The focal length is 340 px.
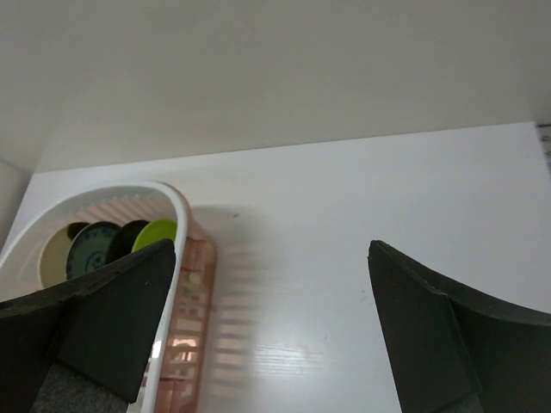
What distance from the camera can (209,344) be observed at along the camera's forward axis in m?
0.552

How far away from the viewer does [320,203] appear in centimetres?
60.6

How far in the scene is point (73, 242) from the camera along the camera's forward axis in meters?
0.507

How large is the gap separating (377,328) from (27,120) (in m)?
0.734

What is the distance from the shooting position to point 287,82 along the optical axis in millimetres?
518

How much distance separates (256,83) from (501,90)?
37.5cm

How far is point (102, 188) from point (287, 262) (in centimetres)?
32.4

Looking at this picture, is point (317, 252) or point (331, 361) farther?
point (317, 252)

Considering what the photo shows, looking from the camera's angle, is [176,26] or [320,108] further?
[320,108]

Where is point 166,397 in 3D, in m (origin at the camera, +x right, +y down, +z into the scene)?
(-0.136, 0.225, 0.389)

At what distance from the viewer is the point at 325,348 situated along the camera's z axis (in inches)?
19.89

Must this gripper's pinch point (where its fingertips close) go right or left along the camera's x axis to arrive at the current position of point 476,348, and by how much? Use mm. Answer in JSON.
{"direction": "right", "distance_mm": 44}

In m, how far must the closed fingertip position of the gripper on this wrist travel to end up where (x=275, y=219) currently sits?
0.467

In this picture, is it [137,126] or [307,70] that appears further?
[137,126]

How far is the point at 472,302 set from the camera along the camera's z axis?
0.079m

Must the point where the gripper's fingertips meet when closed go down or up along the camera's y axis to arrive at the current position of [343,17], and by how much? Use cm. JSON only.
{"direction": "up", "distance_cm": 24.8}

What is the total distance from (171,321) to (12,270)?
31.6cm

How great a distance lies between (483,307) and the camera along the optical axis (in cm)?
7.5

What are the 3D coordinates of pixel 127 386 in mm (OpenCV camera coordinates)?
(-49, 58, 106)

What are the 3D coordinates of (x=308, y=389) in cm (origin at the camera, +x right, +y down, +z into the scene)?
(3.7, 27.0, 48.8)

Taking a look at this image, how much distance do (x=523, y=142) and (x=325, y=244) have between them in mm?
372

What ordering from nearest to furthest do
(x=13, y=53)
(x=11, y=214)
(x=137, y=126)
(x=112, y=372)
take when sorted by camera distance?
(x=112, y=372) < (x=13, y=53) < (x=137, y=126) < (x=11, y=214)

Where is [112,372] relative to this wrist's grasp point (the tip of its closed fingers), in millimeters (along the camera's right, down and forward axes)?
(-44, 30, -52)

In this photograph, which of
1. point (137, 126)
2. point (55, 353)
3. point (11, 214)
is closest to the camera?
point (55, 353)

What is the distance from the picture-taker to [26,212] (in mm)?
793

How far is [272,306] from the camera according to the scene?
552 mm

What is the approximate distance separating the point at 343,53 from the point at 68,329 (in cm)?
47.2
